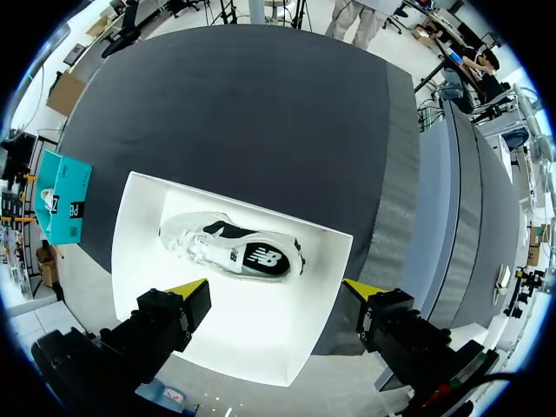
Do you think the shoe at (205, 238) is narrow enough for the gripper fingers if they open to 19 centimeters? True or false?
True.
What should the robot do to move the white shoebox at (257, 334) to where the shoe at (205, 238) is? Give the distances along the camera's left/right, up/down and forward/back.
7.5 centimeters left, 24.4 centimeters up, 7.2 centimeters back.
